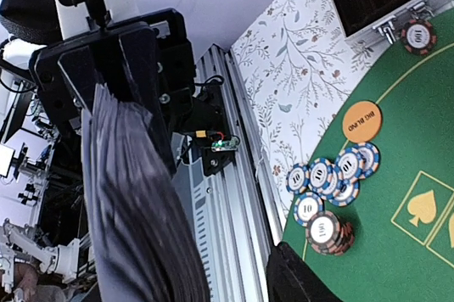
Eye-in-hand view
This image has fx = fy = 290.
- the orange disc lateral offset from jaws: right: 17.5 centimetres
